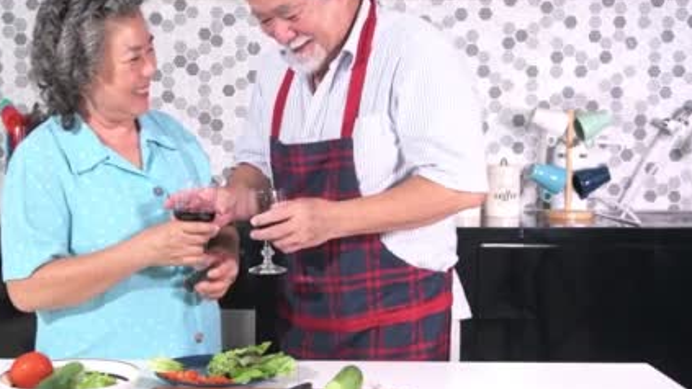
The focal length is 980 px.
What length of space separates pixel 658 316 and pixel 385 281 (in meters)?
1.64

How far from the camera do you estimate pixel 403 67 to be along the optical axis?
7.32ft

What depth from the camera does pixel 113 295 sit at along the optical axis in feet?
6.79

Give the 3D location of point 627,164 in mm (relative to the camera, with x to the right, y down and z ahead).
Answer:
(1181, -127, 4208)

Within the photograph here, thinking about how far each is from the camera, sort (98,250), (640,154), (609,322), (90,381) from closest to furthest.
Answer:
(90,381) < (98,250) < (609,322) < (640,154)

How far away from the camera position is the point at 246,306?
343cm

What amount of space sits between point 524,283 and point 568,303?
17 cm

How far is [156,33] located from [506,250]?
1.70 meters

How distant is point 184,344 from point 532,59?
8.15 ft

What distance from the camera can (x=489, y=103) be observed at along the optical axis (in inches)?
164

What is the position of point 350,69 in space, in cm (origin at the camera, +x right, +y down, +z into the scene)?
(1, -29, 231)

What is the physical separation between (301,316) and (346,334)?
0.13 metres

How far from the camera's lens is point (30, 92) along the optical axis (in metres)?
4.04

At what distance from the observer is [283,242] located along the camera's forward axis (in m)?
2.07

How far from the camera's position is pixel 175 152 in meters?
2.26

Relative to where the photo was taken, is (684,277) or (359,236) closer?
(359,236)

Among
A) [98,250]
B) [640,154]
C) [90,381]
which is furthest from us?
[640,154]

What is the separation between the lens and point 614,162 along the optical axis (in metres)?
4.19

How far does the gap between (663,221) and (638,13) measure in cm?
91

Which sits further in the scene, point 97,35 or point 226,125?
point 226,125

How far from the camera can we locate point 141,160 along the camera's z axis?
2206mm

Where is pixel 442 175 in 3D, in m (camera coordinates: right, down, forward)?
(0.21, -0.04, 2.16)
